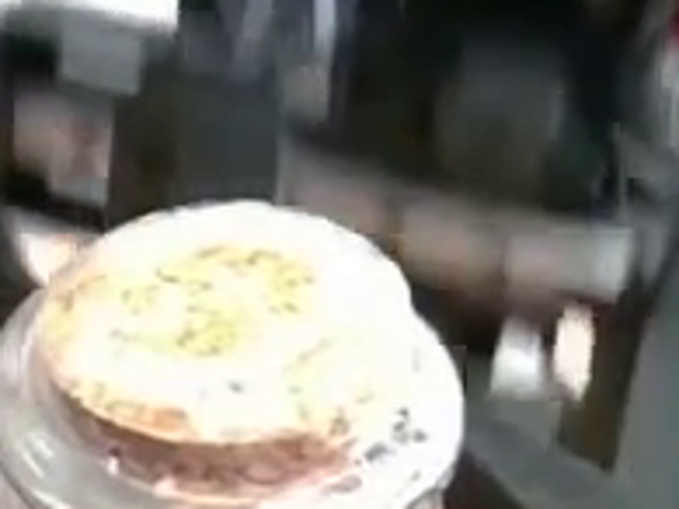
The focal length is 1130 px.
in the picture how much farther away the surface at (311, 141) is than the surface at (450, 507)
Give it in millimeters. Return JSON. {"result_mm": 117}
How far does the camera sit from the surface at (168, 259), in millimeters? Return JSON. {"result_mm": 99}
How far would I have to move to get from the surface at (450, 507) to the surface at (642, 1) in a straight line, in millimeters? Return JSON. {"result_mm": 135}
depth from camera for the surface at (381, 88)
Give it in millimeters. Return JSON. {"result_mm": 213}
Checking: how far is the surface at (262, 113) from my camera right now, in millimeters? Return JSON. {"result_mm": 199}
